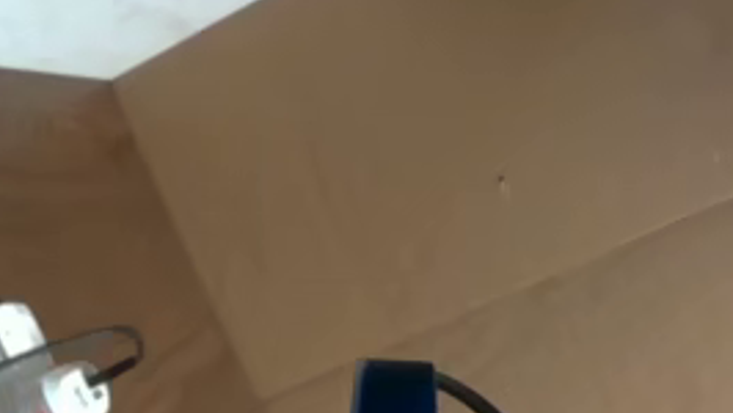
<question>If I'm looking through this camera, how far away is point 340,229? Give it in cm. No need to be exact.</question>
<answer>About 99cm</answer>
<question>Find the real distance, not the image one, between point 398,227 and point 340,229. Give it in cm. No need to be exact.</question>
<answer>About 6cm</answer>
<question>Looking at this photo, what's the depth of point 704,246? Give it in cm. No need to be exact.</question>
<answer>About 90cm</answer>
